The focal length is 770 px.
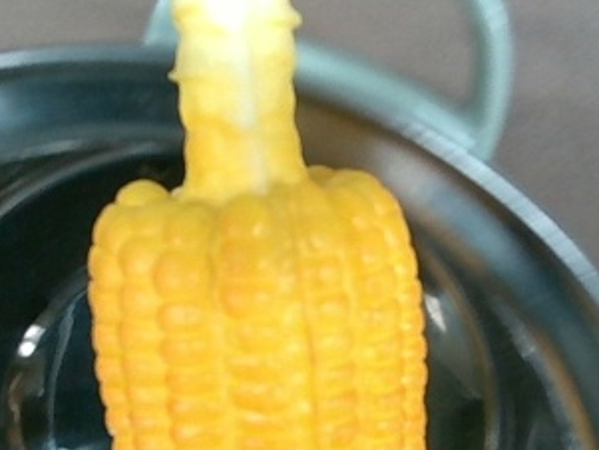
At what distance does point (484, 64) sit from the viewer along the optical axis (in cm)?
27.2

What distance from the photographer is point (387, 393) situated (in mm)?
115

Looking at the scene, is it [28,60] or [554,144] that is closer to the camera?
[28,60]

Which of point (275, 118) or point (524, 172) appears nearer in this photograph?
point (275, 118)

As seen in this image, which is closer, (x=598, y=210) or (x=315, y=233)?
(x=315, y=233)

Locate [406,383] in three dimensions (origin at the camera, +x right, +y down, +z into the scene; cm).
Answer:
(1.7, 2.5, 11.8)

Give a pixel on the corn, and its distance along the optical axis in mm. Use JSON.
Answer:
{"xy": [257, 431], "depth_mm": 109}

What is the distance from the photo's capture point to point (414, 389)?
4.72 inches

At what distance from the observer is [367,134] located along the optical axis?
144mm

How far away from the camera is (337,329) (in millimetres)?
109

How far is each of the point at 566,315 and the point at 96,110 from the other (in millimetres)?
100

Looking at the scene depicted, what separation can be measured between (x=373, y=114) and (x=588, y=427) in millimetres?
82

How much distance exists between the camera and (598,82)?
0.271 metres

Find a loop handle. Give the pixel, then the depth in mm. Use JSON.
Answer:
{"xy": [474, 14], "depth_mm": 269}

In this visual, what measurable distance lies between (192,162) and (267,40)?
0.070 ft

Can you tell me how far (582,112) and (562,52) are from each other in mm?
22

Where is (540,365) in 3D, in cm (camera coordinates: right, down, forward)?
(5.2, 3.0, 16.1)

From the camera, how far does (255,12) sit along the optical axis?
0.116 m

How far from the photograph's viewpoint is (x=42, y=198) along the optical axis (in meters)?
0.230
